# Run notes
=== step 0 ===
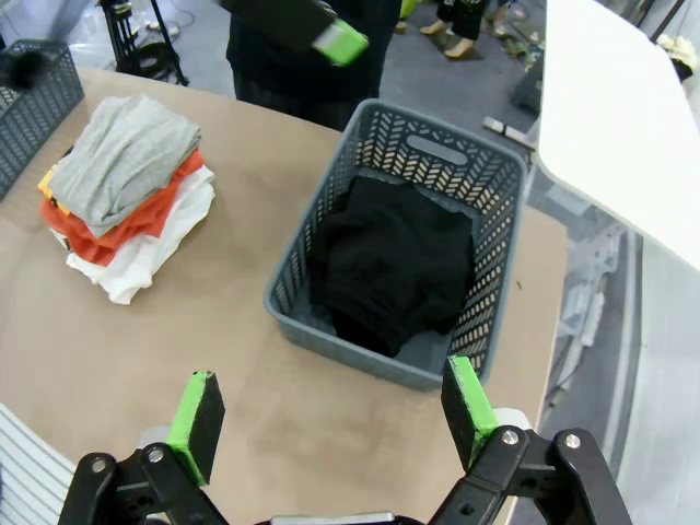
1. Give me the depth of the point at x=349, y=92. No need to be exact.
75 cm
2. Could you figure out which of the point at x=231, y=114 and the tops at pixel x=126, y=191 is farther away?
The point at x=231, y=114
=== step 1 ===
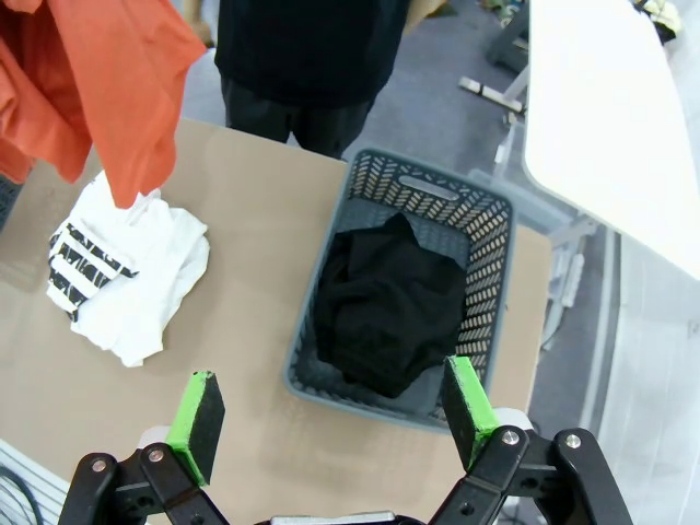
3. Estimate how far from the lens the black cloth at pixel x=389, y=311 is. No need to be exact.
40 cm
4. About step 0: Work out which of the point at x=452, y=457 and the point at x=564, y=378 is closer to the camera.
The point at x=452, y=457
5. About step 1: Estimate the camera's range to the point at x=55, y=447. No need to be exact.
42 cm
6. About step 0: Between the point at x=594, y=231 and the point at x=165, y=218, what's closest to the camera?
The point at x=165, y=218
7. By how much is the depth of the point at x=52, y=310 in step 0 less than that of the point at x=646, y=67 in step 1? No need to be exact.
43 cm
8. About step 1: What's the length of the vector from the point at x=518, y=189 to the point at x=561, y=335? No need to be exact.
65 cm
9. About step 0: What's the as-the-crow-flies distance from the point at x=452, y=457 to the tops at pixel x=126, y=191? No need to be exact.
49 cm
